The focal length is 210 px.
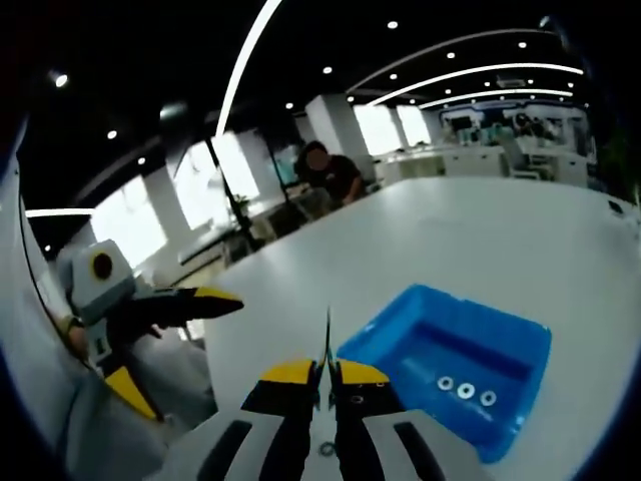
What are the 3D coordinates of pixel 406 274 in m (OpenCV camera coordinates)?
(0.139, 0.029, 0.337)

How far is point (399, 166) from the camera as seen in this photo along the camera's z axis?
2722 mm

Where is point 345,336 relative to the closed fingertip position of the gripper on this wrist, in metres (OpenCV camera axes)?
(0.025, 0.042, 0.138)

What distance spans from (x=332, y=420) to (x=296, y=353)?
114mm

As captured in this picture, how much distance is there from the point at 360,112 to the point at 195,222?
14.315ft

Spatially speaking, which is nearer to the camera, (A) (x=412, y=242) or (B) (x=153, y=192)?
(A) (x=412, y=242)

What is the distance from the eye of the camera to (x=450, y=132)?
367.2 cm

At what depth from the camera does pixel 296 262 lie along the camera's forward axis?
21.57 inches

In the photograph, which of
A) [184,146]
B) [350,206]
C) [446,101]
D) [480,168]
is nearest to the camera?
[184,146]

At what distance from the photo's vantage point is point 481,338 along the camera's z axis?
156 millimetres

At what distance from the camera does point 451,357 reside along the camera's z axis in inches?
6.74

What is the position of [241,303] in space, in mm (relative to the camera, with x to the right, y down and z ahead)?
(-75, 43, 182)

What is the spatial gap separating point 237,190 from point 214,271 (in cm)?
161.3

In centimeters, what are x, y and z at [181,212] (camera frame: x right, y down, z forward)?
(-271.4, -84.2, 336.4)

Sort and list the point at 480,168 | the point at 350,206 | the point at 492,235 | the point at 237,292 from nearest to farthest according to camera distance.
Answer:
the point at 492,235 → the point at 237,292 → the point at 350,206 → the point at 480,168

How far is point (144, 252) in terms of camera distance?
3.073m

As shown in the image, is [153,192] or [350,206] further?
[153,192]

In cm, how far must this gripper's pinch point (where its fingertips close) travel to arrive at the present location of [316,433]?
10.9

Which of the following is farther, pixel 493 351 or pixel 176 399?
pixel 176 399

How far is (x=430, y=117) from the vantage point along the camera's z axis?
4578 millimetres

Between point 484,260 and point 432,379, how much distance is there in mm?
234

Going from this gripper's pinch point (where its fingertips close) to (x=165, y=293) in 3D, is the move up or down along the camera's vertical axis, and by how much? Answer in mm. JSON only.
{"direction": "up", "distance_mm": 26}

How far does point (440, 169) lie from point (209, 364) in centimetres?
317.5

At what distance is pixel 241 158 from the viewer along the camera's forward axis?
367.7 centimetres

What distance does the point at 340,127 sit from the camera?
10.909ft

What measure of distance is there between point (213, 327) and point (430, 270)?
16.89 inches

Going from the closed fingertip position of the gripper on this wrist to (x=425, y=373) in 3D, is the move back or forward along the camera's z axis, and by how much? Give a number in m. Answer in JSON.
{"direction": "forward", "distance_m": 0.044}
